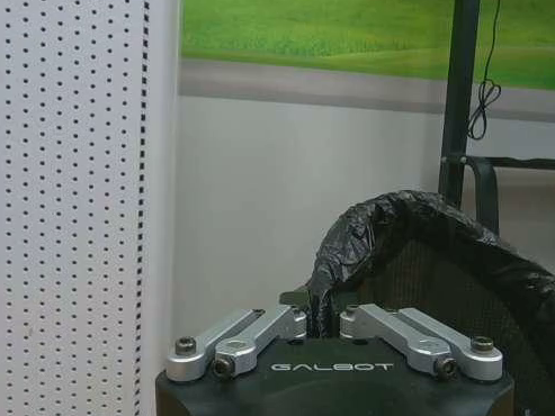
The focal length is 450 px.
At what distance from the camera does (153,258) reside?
54.4 cm

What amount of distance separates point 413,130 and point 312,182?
0.293 metres

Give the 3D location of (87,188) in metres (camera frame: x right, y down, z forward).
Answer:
(-0.216, -0.023, 0.510)

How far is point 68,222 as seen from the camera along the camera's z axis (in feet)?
1.678

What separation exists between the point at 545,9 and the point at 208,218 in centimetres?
102.6

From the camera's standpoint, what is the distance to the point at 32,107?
0.489 metres

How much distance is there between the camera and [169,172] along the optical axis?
560mm

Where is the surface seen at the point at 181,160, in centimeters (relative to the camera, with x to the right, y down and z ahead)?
(-22.0, -11.1, 102.9)

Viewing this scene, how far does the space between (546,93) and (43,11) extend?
118.7 centimetres

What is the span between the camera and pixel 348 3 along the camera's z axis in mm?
1040

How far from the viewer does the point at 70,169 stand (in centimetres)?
50.4

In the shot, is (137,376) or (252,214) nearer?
(137,376)

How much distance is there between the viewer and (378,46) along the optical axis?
1.064 metres

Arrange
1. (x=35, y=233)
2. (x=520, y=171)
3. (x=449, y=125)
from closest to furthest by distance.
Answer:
(x=35, y=233) < (x=449, y=125) < (x=520, y=171)

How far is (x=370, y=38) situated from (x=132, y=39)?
0.720 m

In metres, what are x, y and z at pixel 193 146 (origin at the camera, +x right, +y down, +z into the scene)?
(-0.195, -0.143, 1.032)

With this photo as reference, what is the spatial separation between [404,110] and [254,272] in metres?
0.551

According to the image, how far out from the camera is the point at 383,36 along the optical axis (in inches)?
41.82

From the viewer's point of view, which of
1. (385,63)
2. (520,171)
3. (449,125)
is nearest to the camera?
(449,125)

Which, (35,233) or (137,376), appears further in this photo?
(137,376)

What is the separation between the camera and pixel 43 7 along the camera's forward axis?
477mm

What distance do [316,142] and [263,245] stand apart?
0.284 m
